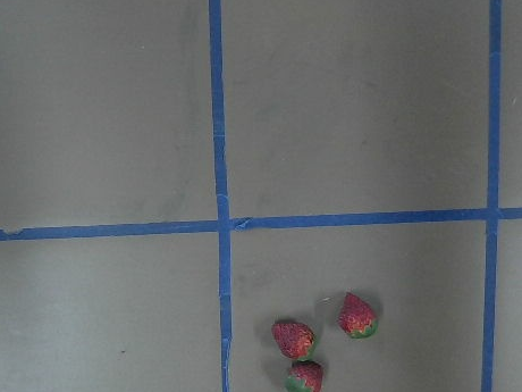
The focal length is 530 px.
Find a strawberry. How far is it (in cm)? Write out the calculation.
Pixel: (359, 319)
Opposite edges: (343, 306), (373, 332)
Size in pixels = sqrt((373 - 343)^2 + (332 - 306)^2) = 40 px
Physical size: about 3.2 cm
Depth = focal length * physical size / size in pixels = 530 * 3.2 / 40 = 42.4 cm
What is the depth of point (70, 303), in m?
0.462
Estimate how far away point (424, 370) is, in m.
0.480
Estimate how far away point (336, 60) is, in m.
0.441
